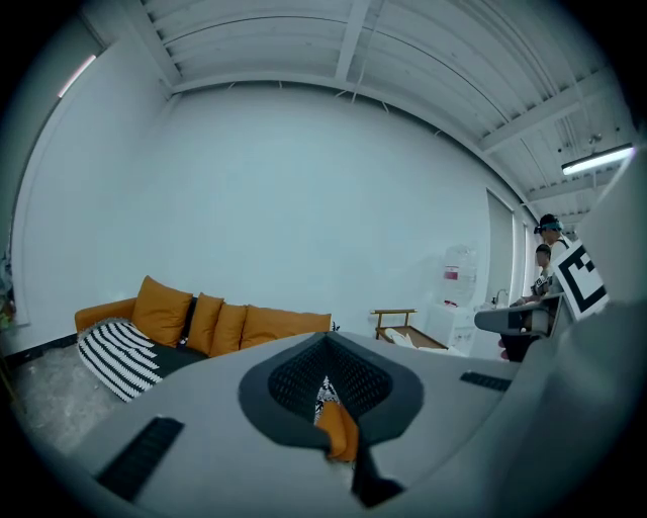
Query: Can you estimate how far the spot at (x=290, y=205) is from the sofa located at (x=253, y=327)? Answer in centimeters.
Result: 81.5 cm
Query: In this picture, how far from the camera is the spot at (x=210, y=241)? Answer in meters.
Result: 0.917 m
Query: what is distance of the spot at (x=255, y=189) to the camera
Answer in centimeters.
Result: 97.7 cm
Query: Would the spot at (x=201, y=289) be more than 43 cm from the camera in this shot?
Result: Yes
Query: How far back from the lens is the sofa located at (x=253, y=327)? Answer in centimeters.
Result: 80.2 cm
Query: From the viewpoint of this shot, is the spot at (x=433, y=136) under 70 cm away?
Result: No
